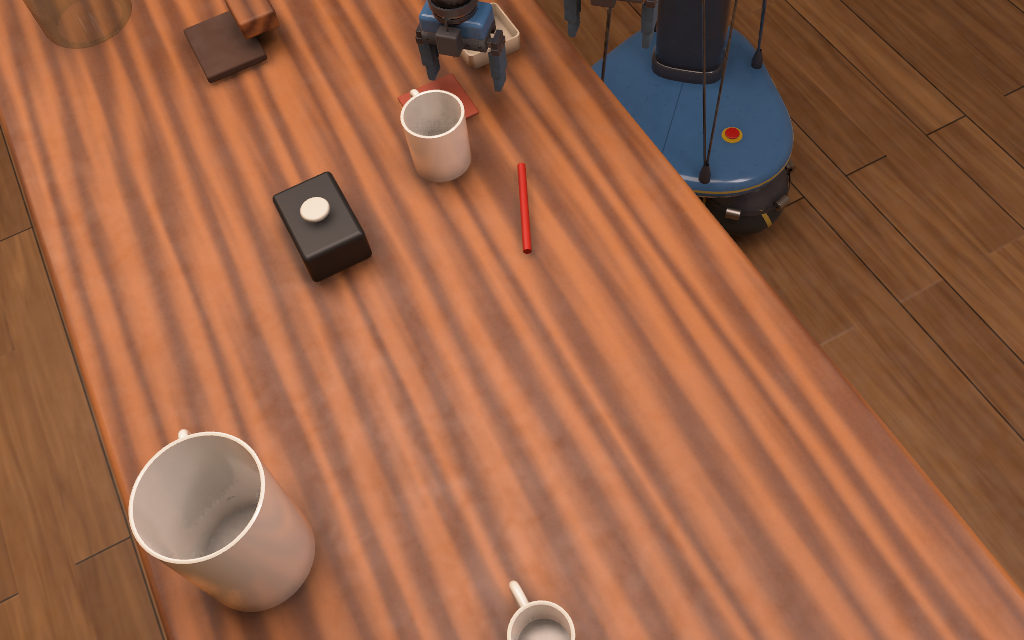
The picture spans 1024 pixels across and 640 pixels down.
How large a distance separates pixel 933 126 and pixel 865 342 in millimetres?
707

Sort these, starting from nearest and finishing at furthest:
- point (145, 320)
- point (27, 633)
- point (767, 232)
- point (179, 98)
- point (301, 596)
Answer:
1. point (301, 596)
2. point (145, 320)
3. point (179, 98)
4. point (27, 633)
5. point (767, 232)

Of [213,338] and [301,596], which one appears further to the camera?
[213,338]

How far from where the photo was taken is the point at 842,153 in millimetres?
2510

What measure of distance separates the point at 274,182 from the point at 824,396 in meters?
0.82

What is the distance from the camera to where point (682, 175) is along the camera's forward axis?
7.157 ft

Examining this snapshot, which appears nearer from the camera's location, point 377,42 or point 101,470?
point 377,42

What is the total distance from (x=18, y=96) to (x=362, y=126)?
0.58m

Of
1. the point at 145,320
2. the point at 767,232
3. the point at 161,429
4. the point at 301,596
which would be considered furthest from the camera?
the point at 767,232

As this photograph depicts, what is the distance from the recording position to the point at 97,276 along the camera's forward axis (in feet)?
4.38

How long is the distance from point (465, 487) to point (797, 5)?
220.1cm

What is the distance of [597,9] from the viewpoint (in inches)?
112.68

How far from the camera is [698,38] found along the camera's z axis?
220.2 cm

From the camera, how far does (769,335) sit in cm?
119.8

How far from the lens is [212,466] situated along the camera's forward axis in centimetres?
103.1

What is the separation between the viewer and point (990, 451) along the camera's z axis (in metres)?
2.07

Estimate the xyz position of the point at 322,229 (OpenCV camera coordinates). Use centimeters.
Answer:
(-25.2, -12.0, 126.8)

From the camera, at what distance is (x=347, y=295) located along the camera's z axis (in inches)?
50.51

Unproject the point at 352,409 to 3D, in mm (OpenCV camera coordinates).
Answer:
(-200, 112, 1195)

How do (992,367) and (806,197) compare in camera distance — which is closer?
(992,367)

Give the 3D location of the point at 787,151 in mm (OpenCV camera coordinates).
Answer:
(636, -389, 2201)

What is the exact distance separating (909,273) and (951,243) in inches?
5.62

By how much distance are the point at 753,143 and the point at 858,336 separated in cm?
51.4
